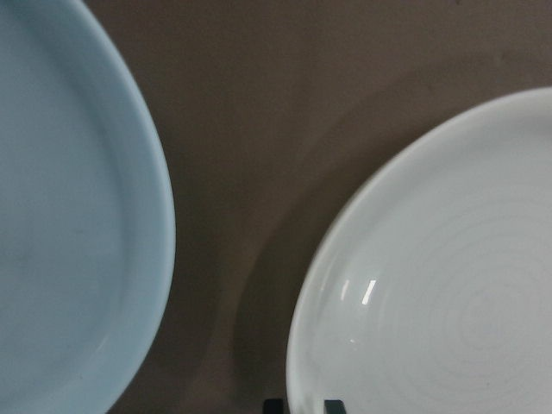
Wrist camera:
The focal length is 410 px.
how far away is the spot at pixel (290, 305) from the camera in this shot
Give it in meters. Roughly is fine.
It's 0.15 m away.

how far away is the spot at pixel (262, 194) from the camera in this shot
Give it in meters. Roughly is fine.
It's 0.14 m away.

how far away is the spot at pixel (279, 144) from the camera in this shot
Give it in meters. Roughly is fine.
It's 0.14 m away.

